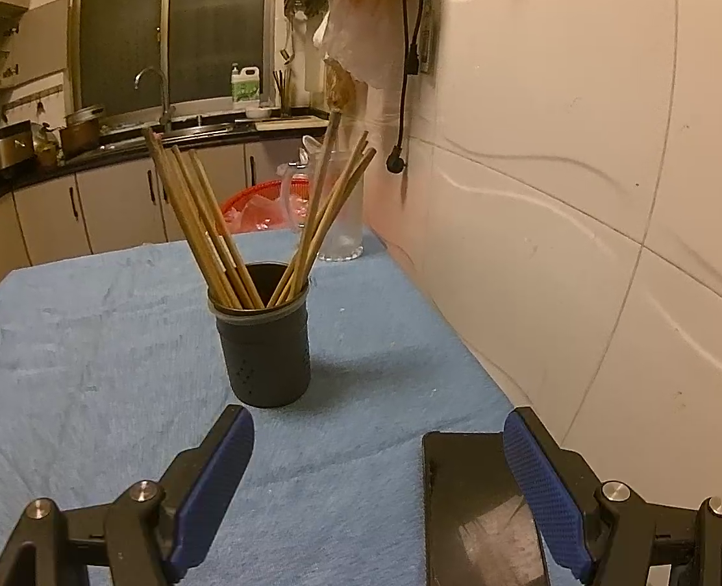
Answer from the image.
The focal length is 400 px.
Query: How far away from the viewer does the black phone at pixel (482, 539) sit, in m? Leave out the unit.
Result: 0.207
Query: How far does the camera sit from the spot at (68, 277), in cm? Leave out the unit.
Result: 51.5
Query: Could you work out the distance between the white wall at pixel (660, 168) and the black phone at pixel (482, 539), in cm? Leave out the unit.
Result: 30.3
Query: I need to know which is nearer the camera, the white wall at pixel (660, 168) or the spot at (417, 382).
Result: white wall at pixel (660, 168)
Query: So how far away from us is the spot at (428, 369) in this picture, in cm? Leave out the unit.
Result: 36.8
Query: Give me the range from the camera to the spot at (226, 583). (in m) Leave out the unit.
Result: 0.182
